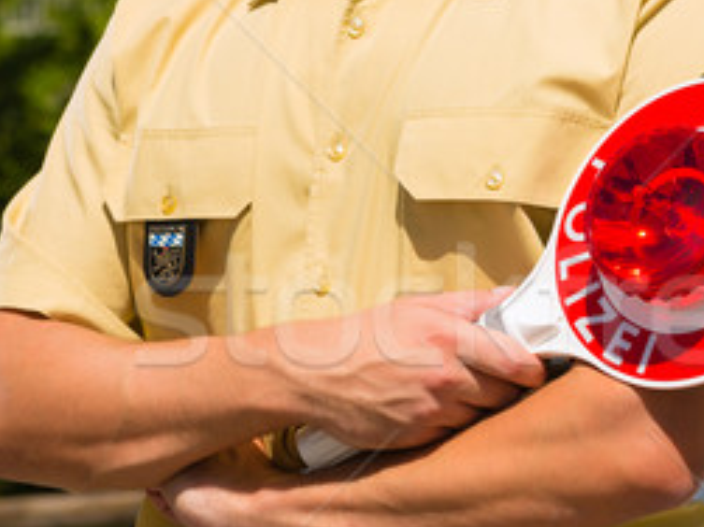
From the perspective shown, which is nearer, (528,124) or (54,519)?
(528,124)

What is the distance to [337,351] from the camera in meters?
1.84

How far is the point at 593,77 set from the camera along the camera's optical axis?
1847 mm

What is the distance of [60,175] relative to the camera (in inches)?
82.9

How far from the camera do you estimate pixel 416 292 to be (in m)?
1.90

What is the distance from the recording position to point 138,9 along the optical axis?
7.01 ft

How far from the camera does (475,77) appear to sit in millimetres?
1884

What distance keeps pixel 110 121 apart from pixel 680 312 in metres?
0.66

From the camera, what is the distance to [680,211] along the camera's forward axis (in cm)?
167

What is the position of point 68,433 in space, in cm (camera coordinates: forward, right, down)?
(195, -24, 15)

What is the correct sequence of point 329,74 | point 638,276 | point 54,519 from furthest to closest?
point 54,519 > point 329,74 > point 638,276

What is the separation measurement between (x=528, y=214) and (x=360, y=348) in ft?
0.59

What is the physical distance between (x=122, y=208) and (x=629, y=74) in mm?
481

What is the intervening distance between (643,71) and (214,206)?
40cm

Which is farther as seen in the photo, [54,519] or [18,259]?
[54,519]

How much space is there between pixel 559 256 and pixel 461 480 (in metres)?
0.20

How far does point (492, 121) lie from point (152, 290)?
37 cm

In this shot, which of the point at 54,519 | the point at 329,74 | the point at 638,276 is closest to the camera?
the point at 638,276

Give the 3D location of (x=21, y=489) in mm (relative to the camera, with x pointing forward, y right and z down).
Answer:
(7833, -1143, 783)

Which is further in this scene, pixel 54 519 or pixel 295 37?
pixel 54 519

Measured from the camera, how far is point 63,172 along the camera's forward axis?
211 cm

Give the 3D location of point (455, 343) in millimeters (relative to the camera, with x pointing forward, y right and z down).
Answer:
(1796, 83, 64)

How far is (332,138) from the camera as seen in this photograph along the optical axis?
196cm
